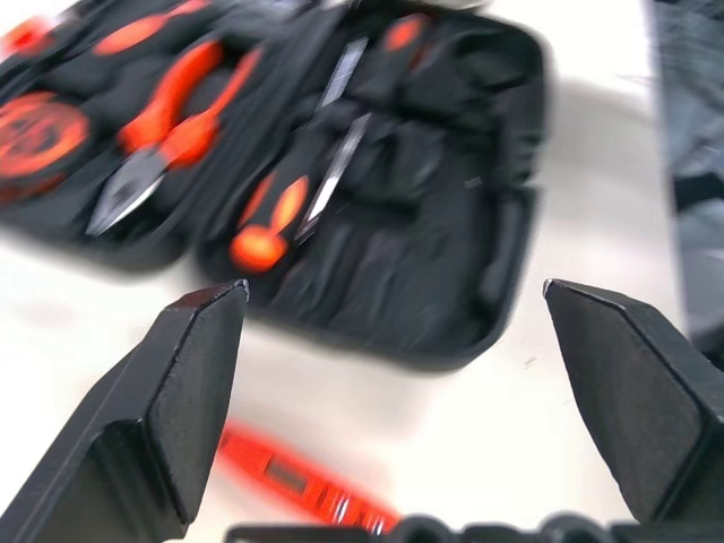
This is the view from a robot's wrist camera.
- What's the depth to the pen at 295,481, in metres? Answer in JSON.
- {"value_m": 0.160}
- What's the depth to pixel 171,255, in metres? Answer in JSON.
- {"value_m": 0.194}
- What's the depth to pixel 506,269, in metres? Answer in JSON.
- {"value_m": 0.196}
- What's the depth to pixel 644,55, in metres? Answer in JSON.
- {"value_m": 0.331}
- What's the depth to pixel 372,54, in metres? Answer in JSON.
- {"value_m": 0.278}
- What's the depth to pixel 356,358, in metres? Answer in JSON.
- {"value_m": 0.188}
